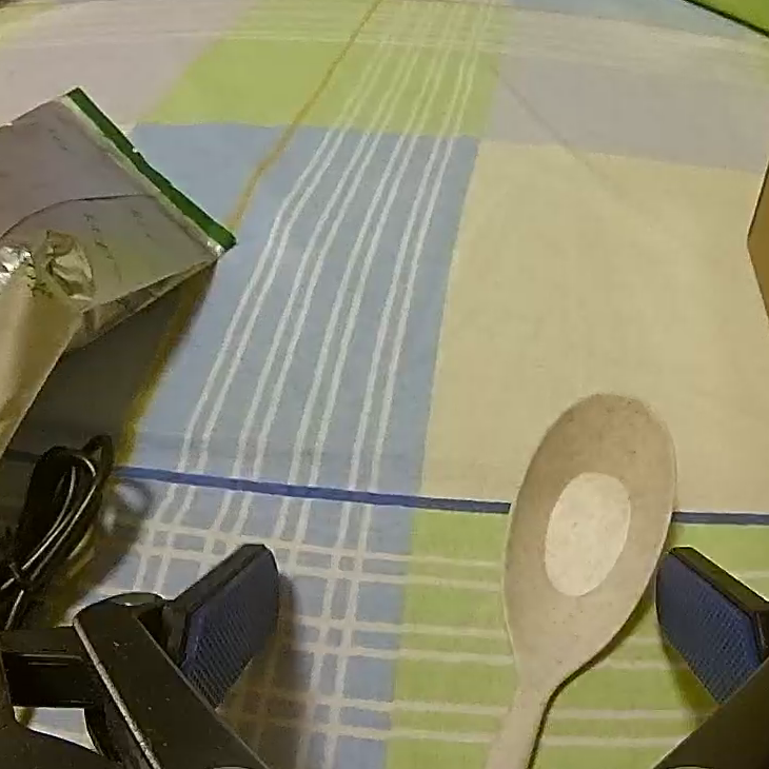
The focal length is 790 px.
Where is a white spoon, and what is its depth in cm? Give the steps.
Pixel: (592, 509)
Edges: (504, 574), (636, 604)
Apparent size = √((636 - 504)² + (604 - 574)²) = 135 px
Physical size ≈ 2.9 cm
Depth = focal length · physical size / apparent size = 790 · 2.9 / 135 = 17.0 cm
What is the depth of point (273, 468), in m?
0.184
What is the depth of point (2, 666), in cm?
7.4
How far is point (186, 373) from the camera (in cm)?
20.4
